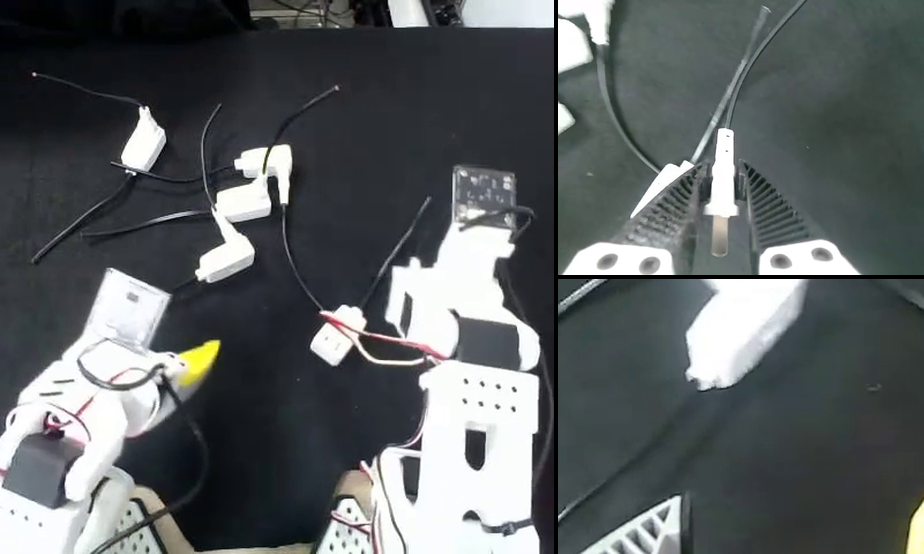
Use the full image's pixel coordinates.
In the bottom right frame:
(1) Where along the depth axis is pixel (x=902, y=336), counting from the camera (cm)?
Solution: Around 23.2 centimetres.
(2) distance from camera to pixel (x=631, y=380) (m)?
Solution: It's about 0.228 metres away.
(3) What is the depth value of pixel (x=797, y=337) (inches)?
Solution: About 9.2 inches.
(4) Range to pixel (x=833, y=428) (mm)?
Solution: 219 millimetres, roughly.
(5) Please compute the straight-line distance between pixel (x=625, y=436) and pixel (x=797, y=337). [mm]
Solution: Just about 77 millimetres.
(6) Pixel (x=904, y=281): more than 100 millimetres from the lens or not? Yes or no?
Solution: Yes.
